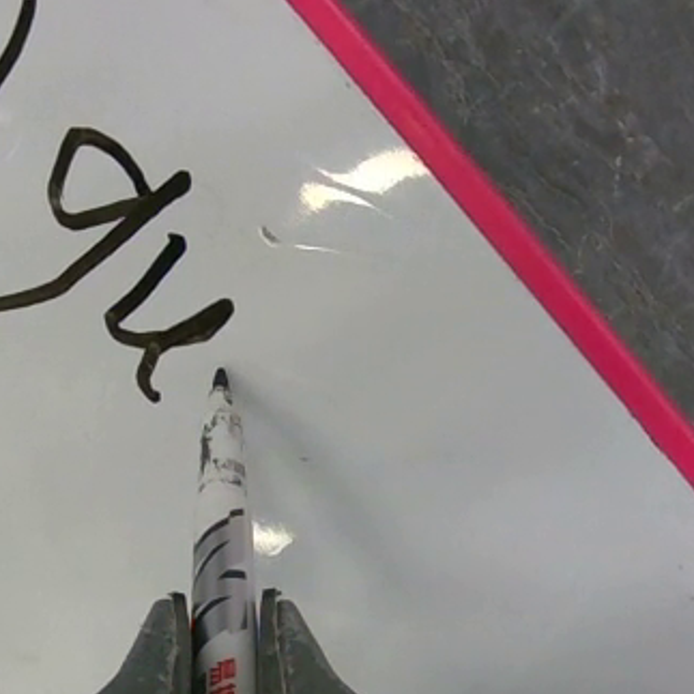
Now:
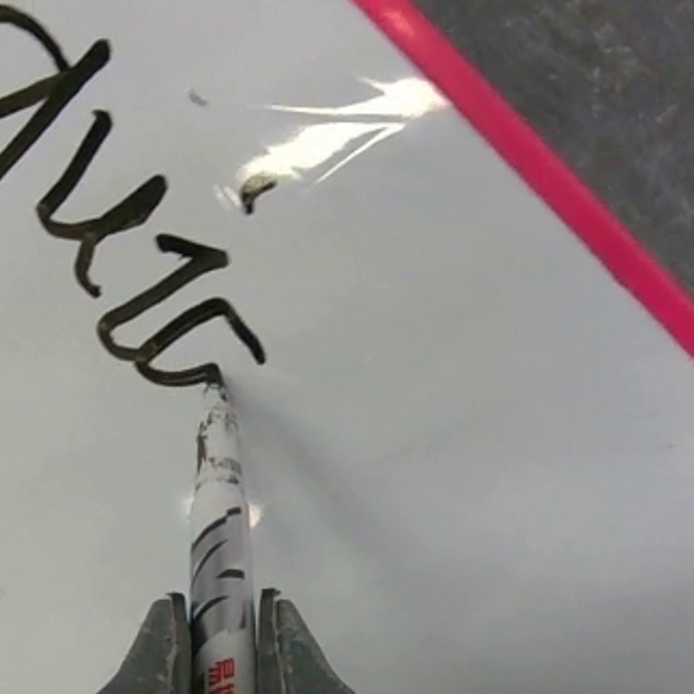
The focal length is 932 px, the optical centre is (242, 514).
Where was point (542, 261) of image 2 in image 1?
[578, 412]
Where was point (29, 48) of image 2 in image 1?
[111, 170]
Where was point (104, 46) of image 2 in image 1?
[184, 176]
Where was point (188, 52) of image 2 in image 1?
[255, 198]
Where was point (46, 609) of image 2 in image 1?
[82, 687]
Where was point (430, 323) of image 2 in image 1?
[470, 460]
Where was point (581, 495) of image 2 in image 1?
[602, 624]
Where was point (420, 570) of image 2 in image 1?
[446, 681]
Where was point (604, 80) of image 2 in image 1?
[625, 168]
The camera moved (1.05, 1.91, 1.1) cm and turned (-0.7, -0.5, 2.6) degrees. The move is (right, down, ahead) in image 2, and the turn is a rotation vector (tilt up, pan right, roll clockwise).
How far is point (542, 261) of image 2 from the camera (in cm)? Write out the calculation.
Same point in image 1: (578, 412)
Lens distortion: small
With the camera's turn undone = (578, 412) rotated by (0.7, 0.5, -2.6) degrees = (582, 385)
Parallax in y = 385 - 261 = 124 px
Pixels from centre = 385 - 514 = -129 px
Depth = (focal length * move down - pixels from centre * move ahead) / parallax = (932 * 1.91 - (-129) * 1.1) / 124 = (1780.12 - (-141.9)) / 124 = 1922.02 / 124 = 15.5 cm
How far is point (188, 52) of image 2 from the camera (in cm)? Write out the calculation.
Same point in image 1: (255, 198)
Lens distortion: small
With the camera's turn undone = (255, 198) rotated by (0.7, 0.5, -2.6) degrees = (249, 185)
Parallax in y = 185 - 52 = 133 px
Pixels from centre = 185 - 514 = -329 px
Depth = (focal length * move down - pixels from centre * move ahead) / parallax = (932 * 1.91 - (-329) * 1.1) / 133 = (1780.12 - (-361.9)) / 133 = 2142.02 / 133 = 16.1 cm
